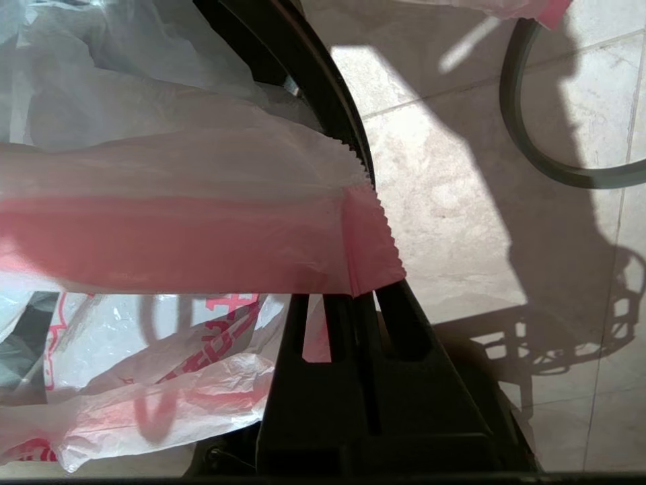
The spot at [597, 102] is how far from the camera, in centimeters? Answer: The spot at [597, 102] sits about 41.9 cm away.
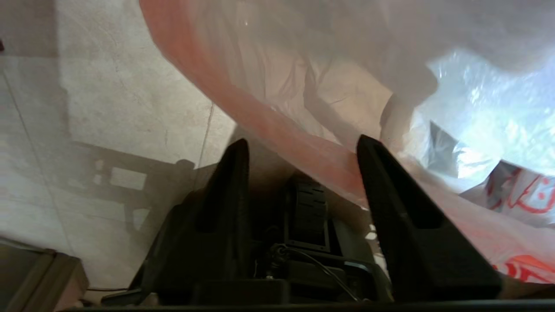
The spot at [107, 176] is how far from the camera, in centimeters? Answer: The spot at [107, 176] sits about 58.5 cm away.
